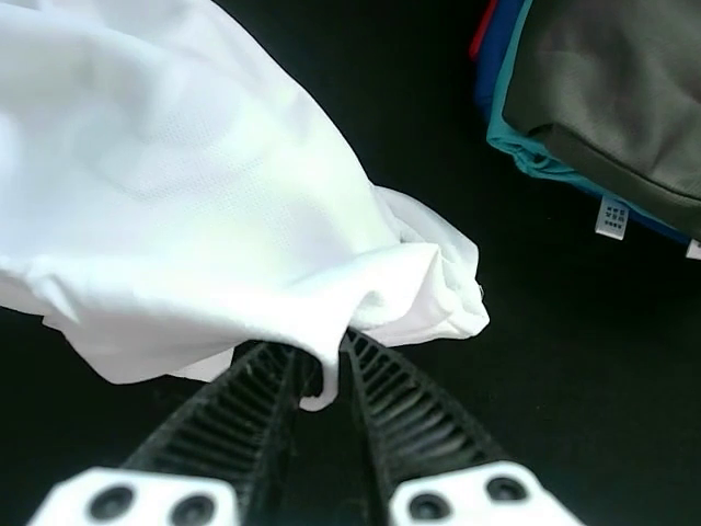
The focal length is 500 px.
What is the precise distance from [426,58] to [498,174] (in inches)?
2.83

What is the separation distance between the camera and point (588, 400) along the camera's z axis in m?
0.24

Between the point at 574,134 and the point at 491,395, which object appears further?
the point at 491,395

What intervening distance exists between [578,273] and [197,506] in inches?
9.16

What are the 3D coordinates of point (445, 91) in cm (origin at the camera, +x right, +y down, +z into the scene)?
(5.2, -8.6, 26.1)

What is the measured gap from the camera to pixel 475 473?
0.08 m

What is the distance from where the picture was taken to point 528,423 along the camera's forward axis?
0.24m

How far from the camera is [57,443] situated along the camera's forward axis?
7.92 inches

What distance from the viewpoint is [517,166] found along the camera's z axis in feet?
0.85

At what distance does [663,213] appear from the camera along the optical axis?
19.3cm

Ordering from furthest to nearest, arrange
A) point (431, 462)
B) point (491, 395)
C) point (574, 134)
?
point (491, 395) → point (574, 134) → point (431, 462)

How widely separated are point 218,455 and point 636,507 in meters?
0.24

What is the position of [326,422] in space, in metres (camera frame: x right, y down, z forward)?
(-0.008, 0.074, 0.221)

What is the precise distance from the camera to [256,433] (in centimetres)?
9.2

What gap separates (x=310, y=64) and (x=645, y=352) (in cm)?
22.4

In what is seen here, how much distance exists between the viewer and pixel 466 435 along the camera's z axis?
0.09m

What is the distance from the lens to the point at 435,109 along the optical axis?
0.26m

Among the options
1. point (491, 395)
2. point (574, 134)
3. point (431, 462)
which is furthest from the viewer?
point (491, 395)

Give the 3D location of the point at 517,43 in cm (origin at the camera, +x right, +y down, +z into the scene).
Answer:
(7.1, -8.8, 20.8)

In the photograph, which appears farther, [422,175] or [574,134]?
[422,175]

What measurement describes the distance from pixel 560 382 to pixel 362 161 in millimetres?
145

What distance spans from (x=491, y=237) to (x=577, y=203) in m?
0.05

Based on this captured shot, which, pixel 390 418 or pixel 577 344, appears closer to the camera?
pixel 390 418
